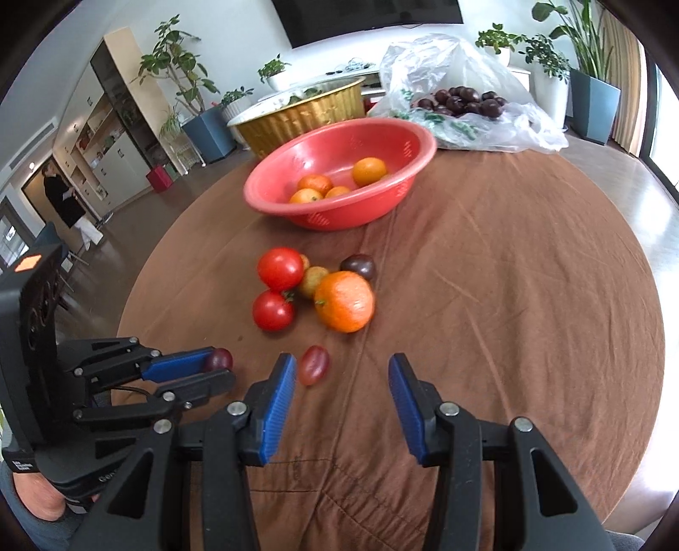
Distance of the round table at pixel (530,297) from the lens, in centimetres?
15.1 cm
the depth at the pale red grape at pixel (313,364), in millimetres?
157 mm
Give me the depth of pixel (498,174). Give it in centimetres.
23.6 cm
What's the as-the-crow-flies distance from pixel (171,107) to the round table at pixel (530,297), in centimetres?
309.4 cm
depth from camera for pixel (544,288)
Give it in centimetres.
15.0 cm
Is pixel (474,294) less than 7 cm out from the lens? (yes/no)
No
